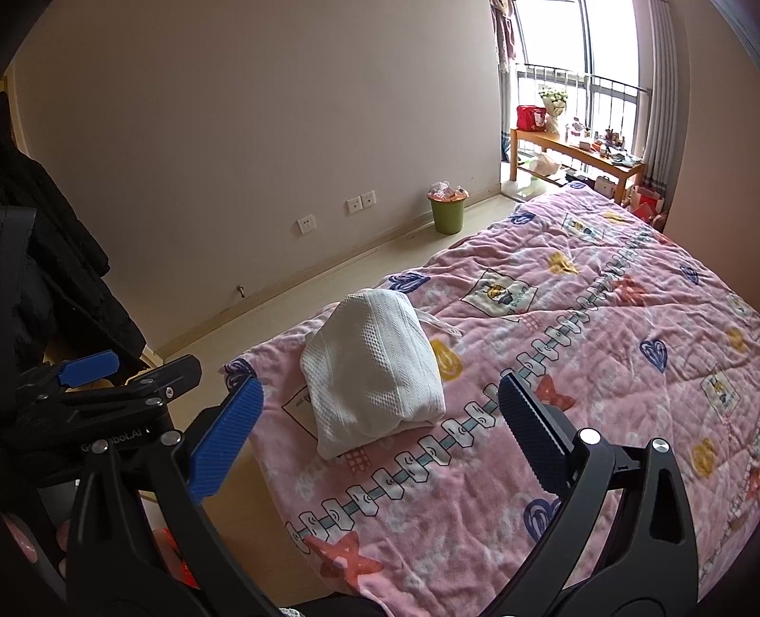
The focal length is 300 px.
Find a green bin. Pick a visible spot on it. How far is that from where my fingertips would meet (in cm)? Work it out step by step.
Where the fingertips would meet: at (386, 379), depth ≈ 12.9 cm
Green bin: at (447, 213), depth ≈ 171.5 cm
Ahead = object depth − fingertip depth = 171.5 − 12.9 = 158.6 cm
Right of the fingertips ≈ 38.5 cm
Down from the fingertips ≈ -54.9 cm
Total distance = √(ahead² + right² + down²) = √(158.6² + 38.5² + (-54.9)²) = 172.2 cm
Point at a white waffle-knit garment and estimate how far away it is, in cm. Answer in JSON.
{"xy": [370, 367], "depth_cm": 60.9}
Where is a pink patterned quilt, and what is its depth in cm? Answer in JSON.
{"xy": [571, 294], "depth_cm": 75.8}
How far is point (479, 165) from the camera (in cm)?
190.5
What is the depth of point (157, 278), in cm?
122.6
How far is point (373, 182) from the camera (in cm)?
160.5
